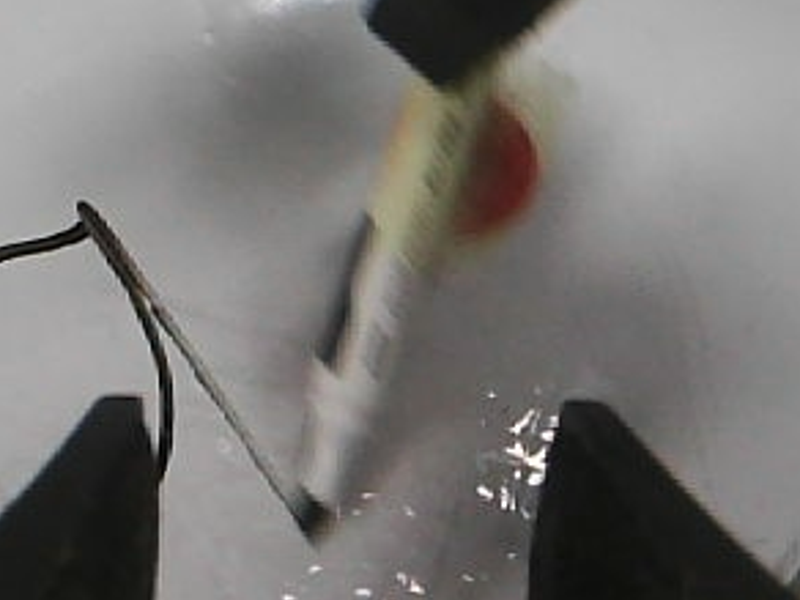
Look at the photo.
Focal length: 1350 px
Input: Length of the marker at column 409, row 220 (m)? Just the number.
Output: 0.088
Input: Depth reading at the marker at column 409, row 220 (m)? Just the number.
Output: 0.261
